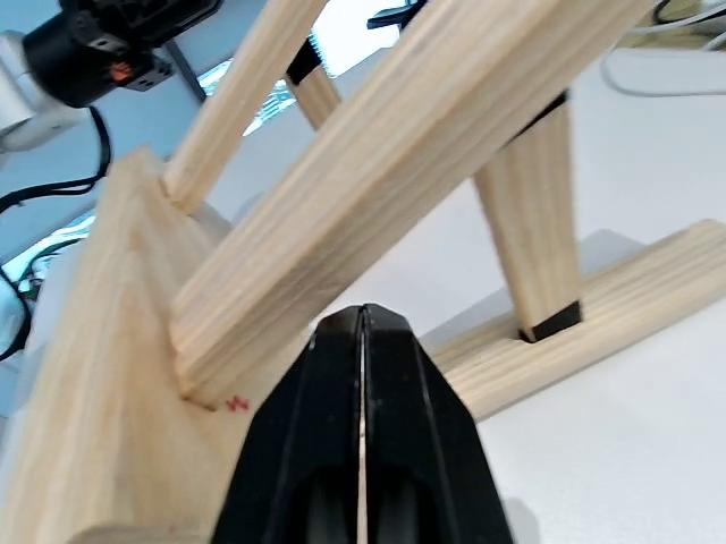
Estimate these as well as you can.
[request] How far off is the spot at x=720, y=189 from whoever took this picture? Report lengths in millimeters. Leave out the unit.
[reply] 214
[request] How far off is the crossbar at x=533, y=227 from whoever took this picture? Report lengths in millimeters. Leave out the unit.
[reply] 119
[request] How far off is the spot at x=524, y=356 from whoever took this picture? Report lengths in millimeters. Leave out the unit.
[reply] 167
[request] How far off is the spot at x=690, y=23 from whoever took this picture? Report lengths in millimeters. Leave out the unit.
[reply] 335
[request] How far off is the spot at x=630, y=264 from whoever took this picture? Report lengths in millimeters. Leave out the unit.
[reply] 181
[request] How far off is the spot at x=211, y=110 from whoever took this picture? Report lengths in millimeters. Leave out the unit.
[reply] 225
